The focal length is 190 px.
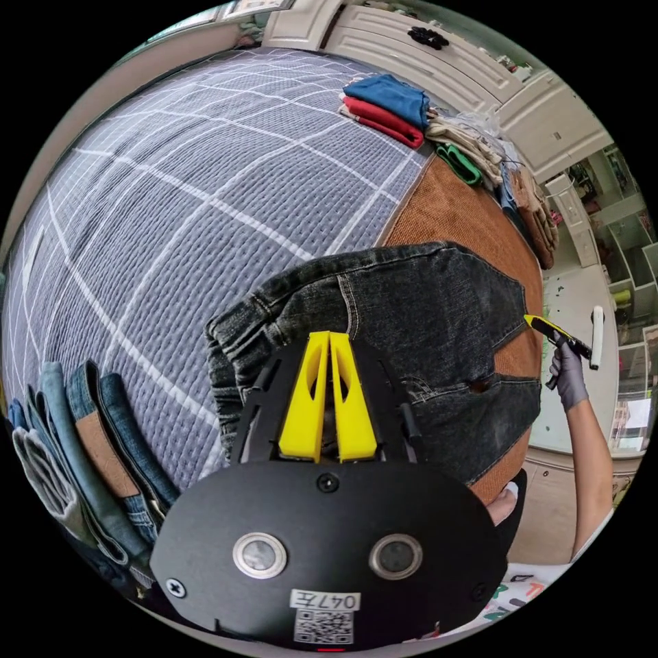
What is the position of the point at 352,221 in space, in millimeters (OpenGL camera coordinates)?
(41, 211, -326)

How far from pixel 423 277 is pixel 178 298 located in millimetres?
425

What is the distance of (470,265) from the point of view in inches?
15.83

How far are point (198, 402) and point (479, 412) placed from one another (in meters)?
0.52

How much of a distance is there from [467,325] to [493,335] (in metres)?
0.17

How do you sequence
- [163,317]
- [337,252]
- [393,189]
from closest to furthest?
[163,317], [337,252], [393,189]

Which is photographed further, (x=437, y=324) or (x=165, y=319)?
(x=437, y=324)

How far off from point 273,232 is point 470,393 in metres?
0.47

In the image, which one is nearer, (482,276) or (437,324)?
(437,324)

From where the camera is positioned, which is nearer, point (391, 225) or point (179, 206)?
point (179, 206)

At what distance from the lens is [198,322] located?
0.759ft

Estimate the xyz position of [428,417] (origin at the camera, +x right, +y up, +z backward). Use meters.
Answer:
(0.167, -0.143, -0.286)

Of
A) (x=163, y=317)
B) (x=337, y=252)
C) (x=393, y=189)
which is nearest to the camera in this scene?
(x=163, y=317)

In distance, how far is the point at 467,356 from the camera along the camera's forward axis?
329 millimetres

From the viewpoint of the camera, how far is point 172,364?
0.21 m

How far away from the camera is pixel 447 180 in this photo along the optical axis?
467 mm

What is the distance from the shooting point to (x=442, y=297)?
0.35 meters

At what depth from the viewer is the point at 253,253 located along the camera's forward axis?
26.2cm

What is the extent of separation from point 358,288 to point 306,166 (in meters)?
0.31

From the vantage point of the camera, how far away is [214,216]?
0.25 metres

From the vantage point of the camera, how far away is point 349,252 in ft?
0.95

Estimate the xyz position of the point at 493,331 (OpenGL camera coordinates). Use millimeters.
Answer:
(436, 5, -405)

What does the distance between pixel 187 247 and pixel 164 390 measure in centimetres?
21.8
